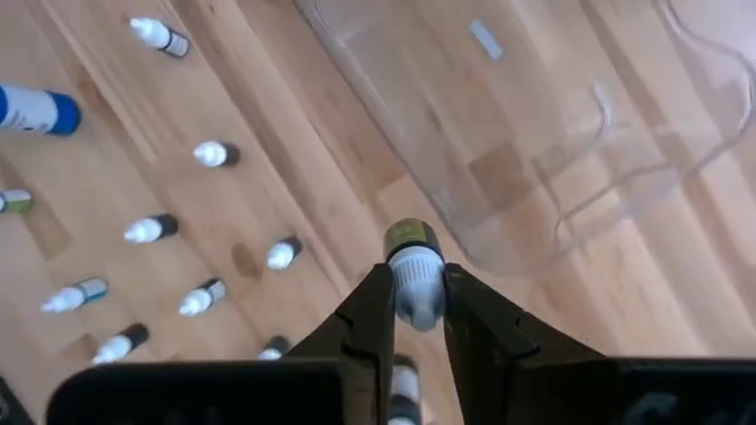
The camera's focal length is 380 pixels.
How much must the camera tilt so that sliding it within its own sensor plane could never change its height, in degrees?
7
